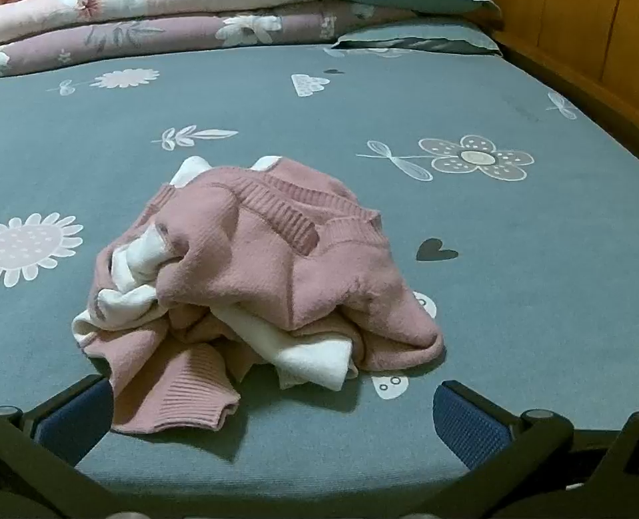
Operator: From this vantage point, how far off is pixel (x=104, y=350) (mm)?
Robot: ~338 mm
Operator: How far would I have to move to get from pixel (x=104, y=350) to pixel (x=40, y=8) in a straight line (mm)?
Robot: ~1211 mm
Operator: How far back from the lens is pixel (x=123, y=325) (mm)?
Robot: ~355 mm
